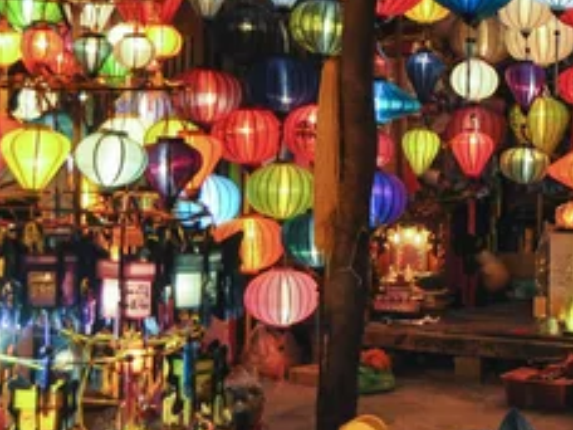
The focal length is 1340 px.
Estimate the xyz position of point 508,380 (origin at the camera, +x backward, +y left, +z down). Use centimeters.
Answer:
(-1272, -211, 157)

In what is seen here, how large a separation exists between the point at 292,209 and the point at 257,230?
25.1 inches

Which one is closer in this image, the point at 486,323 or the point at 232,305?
the point at 232,305

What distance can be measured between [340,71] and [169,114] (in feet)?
6.63

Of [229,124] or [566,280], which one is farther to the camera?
[566,280]

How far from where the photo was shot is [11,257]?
7.17 m

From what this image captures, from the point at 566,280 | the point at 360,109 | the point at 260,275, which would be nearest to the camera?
the point at 360,109

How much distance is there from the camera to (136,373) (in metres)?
7.28

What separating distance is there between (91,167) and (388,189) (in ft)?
8.22

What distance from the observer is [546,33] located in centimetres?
1111

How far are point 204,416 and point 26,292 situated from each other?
1.24 m

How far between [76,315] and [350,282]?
147 cm

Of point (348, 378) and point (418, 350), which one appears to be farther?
point (418, 350)

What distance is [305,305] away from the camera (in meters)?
9.45

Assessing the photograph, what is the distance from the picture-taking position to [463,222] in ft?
54.8

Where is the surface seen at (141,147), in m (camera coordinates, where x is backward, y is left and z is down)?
(-8.09, 0.86, -0.41)

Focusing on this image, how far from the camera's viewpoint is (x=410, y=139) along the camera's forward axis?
1213cm

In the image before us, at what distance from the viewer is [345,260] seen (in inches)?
285

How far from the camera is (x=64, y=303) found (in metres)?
7.20

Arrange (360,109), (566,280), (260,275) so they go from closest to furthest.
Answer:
(360,109) < (260,275) < (566,280)

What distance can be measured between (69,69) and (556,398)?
5.78 meters

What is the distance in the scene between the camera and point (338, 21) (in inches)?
368

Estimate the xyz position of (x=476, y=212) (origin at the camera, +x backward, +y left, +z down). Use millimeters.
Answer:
(-16929, -2407, -27)
